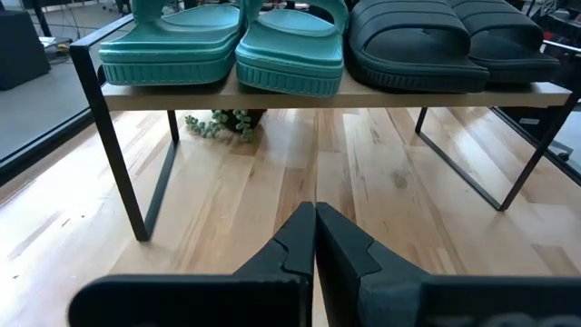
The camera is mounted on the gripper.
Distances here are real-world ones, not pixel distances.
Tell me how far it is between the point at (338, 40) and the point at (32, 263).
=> 0.34 meters.
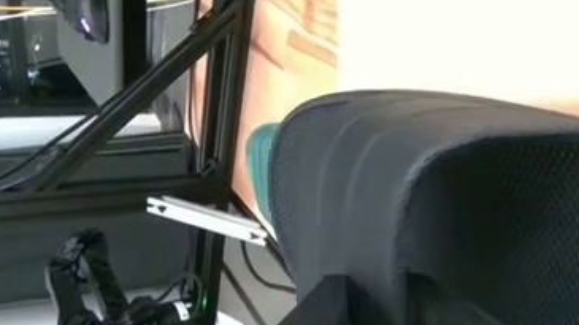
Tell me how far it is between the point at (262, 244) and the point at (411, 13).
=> 0.47 meters.
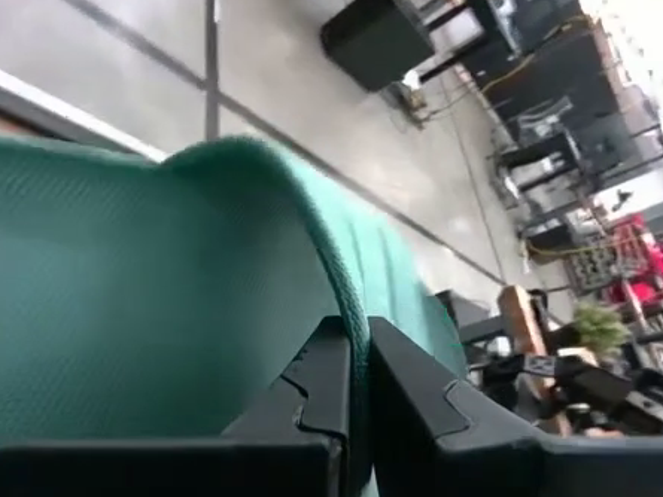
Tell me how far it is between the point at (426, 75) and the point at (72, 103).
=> 3.46 meters.
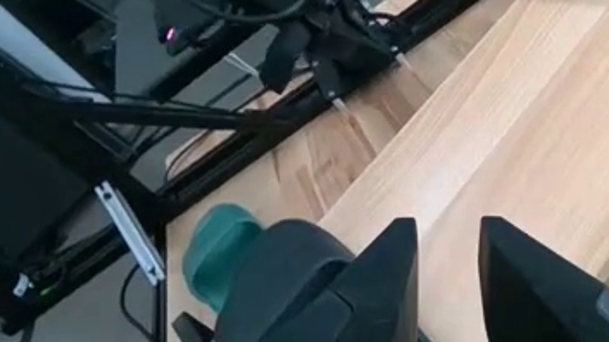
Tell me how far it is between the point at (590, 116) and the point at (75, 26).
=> 3.93 meters.
